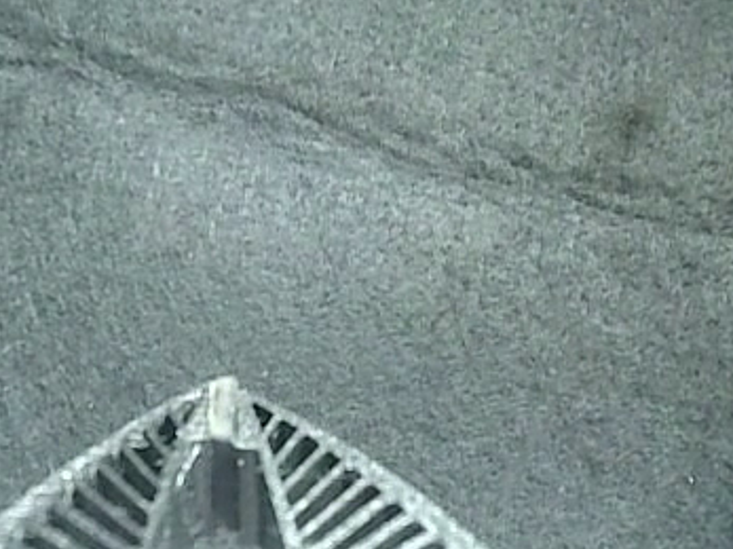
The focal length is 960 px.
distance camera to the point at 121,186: 17.6 cm
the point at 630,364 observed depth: 18.0 cm
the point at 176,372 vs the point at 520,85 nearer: The point at 176,372
